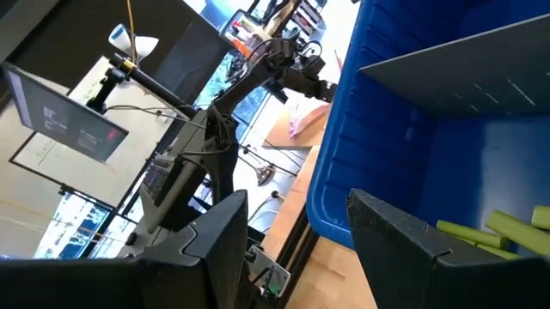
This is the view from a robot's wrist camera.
If you push the bin near x=453, y=168 toward the centre of the photo, on which side of it are you, right or left? -> right
In a vertically flipped version of this photo, is the bin near x=453, y=168 on the left or right? -> right
